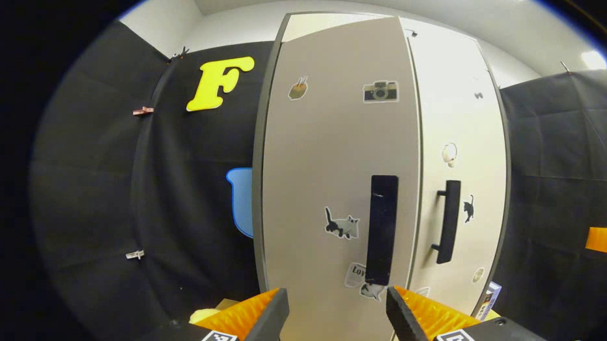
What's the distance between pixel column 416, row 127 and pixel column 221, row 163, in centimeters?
roughly 75.6 centimeters
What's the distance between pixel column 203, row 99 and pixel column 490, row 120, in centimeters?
roughly 102.5 centimeters
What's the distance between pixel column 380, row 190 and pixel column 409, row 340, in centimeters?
roughly 20.1 centimeters
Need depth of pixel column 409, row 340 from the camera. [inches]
roughly 2.3 inches
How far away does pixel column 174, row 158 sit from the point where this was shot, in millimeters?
roughly 787 millimeters
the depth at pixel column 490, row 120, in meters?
roughly 0.267 meters
